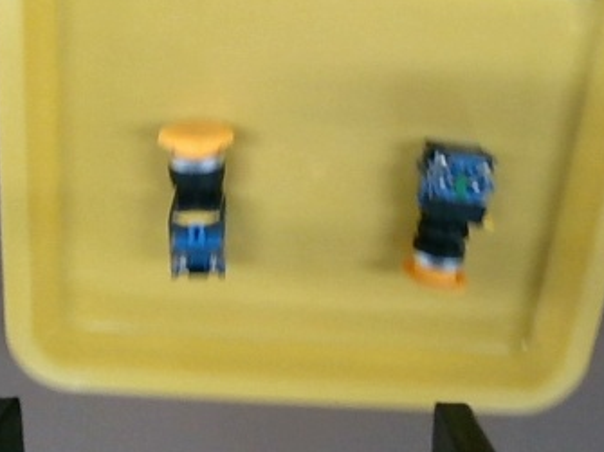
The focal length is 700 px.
sensor-to-pixel (24, 263) distance - 14.6 in
sensor-to-pixel (20, 269) distance - 14.6 in
sensor-to-pixel (195, 415) distance - 17.4 in
sensor-to-pixel (166, 33) distance - 13.9 in
